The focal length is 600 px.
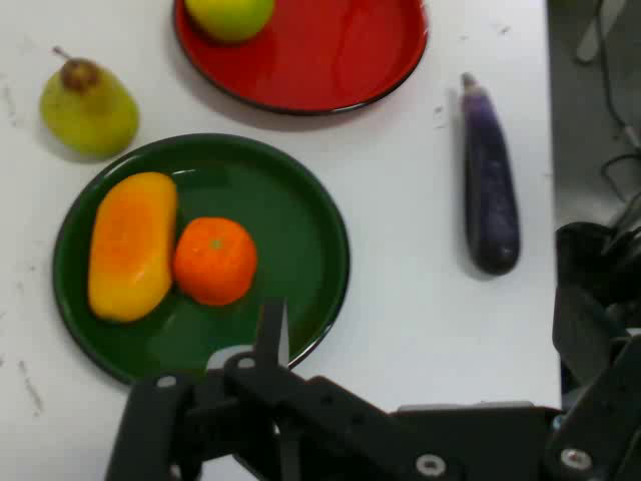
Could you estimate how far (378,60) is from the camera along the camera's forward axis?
1.943 ft

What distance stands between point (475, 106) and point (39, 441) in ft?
1.44

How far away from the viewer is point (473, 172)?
516 mm

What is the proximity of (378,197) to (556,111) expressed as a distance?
1.23m

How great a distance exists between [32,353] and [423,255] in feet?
1.03

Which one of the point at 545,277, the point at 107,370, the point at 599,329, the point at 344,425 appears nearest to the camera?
the point at 344,425

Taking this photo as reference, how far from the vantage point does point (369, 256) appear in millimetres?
506

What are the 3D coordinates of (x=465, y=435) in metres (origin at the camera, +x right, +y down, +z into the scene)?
(0.026, 0.035, 0.109)

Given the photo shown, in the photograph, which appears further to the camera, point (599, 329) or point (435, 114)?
point (435, 114)

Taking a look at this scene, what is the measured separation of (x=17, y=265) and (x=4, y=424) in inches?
4.89

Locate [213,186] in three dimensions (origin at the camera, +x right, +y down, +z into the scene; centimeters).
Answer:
(-9.1, -4.5, 51.5)

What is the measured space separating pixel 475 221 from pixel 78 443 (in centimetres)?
34.2

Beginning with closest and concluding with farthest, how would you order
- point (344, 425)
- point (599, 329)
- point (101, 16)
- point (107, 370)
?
point (344, 425) → point (599, 329) → point (107, 370) → point (101, 16)

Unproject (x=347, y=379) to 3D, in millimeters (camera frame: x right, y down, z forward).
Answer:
(19, 105, 457)

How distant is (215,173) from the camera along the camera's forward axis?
1.700ft

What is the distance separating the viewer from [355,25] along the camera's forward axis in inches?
24.20

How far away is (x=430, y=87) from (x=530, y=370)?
0.933ft

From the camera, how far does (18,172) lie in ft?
1.72

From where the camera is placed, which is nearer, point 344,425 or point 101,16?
point 344,425

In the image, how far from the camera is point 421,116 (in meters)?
0.58

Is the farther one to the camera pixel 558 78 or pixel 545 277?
pixel 558 78

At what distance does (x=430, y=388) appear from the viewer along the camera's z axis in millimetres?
458

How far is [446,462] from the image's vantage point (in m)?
0.09
